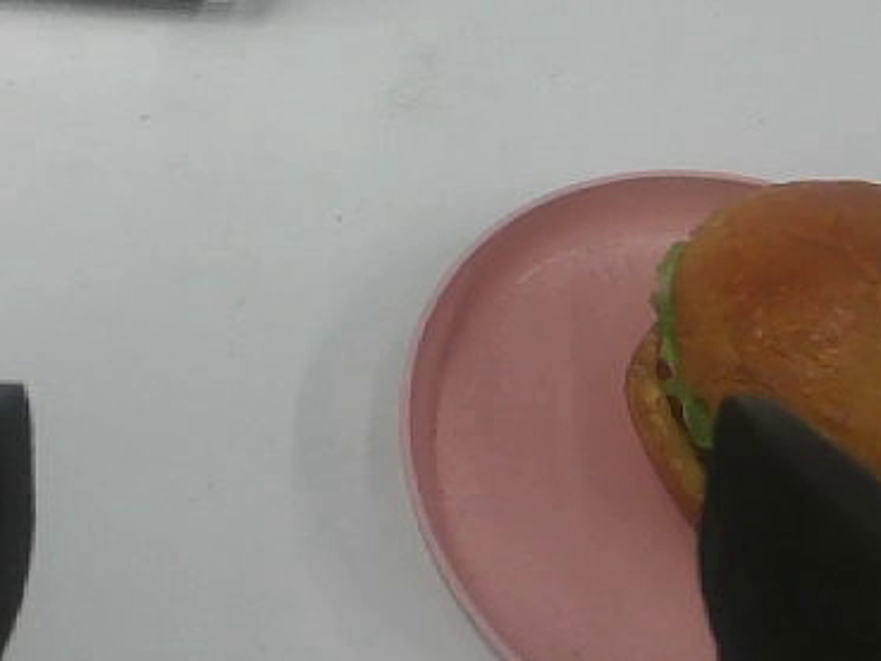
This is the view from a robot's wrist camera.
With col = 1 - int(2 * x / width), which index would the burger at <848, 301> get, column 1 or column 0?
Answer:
column 0
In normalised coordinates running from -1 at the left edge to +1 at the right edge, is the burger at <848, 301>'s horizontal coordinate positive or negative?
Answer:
positive
